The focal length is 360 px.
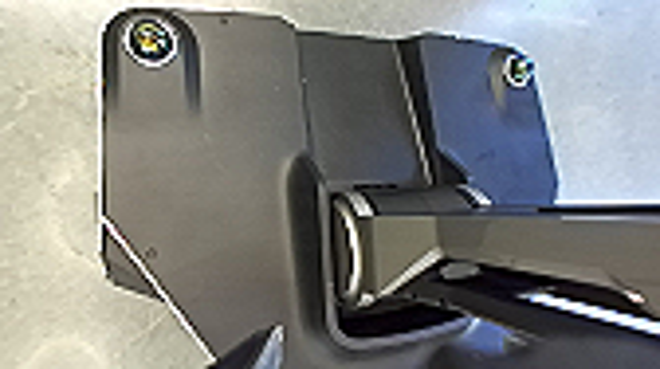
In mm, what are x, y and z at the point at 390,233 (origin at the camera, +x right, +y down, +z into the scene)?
(56, 45, 330)

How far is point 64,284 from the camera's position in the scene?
0.617 m

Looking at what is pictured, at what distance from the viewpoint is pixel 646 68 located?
1172 millimetres

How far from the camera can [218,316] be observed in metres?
0.369

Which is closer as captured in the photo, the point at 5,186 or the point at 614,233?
the point at 614,233

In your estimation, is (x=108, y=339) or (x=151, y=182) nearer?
(x=151, y=182)

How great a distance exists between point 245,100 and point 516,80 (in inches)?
17.33

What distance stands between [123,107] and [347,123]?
10.79 inches

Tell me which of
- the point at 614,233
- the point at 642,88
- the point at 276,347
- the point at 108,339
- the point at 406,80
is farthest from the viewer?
the point at 642,88

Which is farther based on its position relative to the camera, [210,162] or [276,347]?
[210,162]

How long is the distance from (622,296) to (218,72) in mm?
420

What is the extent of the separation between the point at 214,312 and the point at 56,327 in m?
0.438

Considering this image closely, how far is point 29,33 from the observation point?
1.978ft

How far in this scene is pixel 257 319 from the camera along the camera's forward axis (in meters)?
0.378

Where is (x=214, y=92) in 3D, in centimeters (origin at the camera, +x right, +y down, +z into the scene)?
(-13.4, -10.7, 41.2)

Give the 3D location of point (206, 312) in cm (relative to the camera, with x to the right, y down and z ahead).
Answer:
(-12.7, 13.2, 36.8)

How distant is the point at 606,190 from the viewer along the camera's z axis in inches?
42.82

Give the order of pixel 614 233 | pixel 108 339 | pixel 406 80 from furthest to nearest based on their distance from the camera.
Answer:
1. pixel 108 339
2. pixel 406 80
3. pixel 614 233

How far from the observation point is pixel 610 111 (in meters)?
1.103

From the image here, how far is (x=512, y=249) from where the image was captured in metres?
0.241

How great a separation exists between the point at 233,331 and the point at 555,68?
3.692ft

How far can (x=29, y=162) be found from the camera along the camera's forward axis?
0.601 metres

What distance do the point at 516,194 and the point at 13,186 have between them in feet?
2.683
